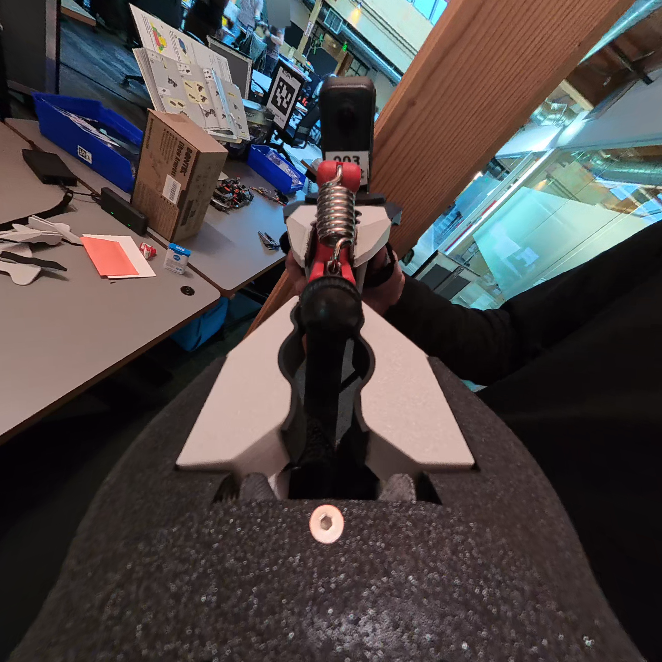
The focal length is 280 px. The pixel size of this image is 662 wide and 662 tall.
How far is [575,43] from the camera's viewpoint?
1.130 feet

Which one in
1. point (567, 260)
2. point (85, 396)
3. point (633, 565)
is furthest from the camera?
point (567, 260)

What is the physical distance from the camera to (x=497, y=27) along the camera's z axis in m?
0.354

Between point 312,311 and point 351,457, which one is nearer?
point 312,311

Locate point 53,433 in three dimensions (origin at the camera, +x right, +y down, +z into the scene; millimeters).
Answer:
(-587, 218, 588)

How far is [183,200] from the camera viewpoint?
73.4 cm

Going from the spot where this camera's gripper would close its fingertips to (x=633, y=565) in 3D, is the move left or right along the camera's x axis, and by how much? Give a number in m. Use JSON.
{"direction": "right", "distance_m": 0.181}

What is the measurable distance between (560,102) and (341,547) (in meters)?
6.107

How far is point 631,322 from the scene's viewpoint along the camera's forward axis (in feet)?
0.819

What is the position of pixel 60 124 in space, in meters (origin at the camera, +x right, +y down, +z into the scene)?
(-0.746, -0.568, 0.766)

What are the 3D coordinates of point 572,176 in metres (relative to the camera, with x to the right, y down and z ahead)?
(3.139, -2.017, 3.615)

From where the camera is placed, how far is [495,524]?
0.053 meters

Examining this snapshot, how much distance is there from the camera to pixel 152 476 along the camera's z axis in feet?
0.198

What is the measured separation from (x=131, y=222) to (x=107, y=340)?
38.6 centimetres

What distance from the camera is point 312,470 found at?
12.4 centimetres

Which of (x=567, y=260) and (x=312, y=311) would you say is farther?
(x=567, y=260)

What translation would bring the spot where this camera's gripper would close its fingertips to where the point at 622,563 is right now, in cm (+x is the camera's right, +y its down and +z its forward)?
(17.8, 15.7, 1.8)

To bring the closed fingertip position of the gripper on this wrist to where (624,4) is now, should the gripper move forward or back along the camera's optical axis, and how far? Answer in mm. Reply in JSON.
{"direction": "forward", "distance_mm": 171}

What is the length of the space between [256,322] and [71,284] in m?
0.386

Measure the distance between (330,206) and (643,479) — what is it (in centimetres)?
26.5

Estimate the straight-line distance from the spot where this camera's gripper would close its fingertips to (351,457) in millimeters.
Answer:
303

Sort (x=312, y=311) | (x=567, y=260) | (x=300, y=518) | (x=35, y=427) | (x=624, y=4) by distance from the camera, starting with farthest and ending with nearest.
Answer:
(x=567, y=260)
(x=35, y=427)
(x=624, y=4)
(x=312, y=311)
(x=300, y=518)

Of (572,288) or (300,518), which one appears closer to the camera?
(300,518)

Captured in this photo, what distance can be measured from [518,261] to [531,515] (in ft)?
13.329

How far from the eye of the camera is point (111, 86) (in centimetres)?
287.4

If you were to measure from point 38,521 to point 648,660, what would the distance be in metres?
0.788

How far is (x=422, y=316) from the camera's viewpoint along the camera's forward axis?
1.156 feet
